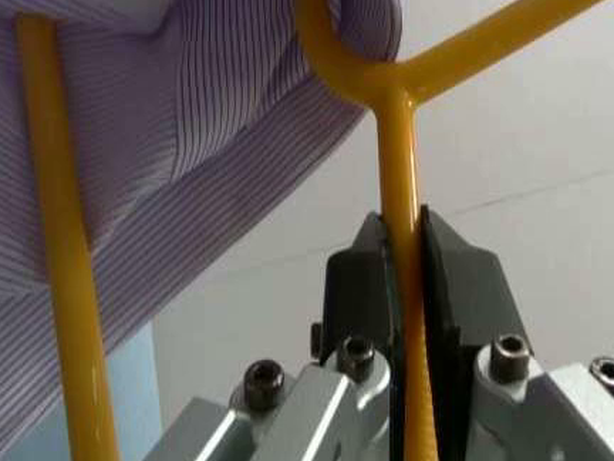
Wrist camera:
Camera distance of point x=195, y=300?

659 mm

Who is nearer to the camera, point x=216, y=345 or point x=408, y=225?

point x=408, y=225

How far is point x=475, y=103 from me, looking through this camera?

803 mm

